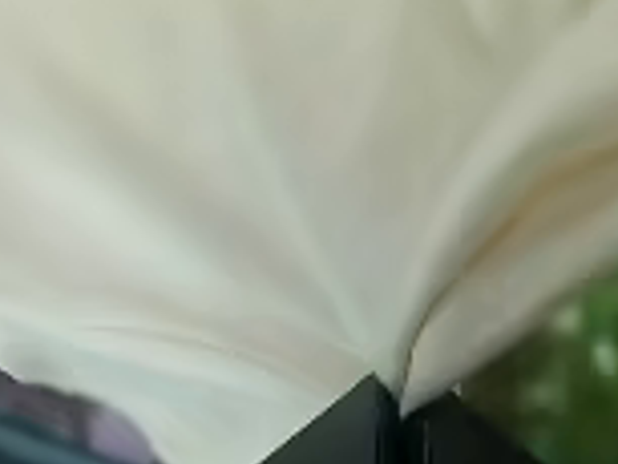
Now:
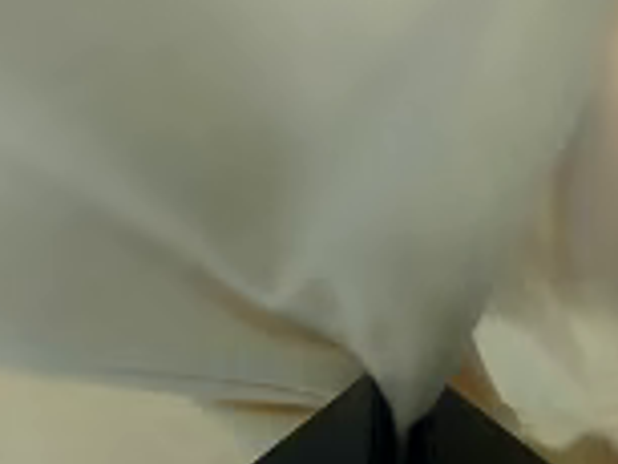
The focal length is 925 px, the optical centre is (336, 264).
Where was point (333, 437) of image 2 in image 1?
on the gripper
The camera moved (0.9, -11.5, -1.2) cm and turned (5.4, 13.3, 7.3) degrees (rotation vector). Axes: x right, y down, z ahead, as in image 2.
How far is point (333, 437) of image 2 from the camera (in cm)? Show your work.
Same point in image 1: it moves with the camera, so can't triangulate
Depth by eye ≈ 13.1 cm
